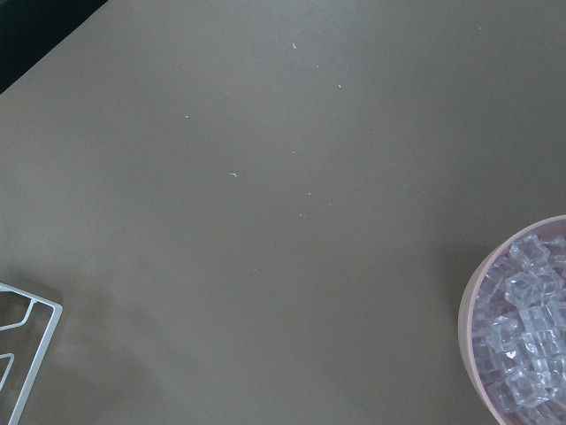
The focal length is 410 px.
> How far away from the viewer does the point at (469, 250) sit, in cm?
42.6 cm
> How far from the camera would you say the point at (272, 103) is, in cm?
46.0 cm
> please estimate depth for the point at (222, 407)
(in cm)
40.6 cm
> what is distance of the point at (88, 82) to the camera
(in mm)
472 mm
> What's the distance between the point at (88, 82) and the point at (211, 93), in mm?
143 mm
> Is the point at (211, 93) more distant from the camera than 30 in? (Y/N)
N
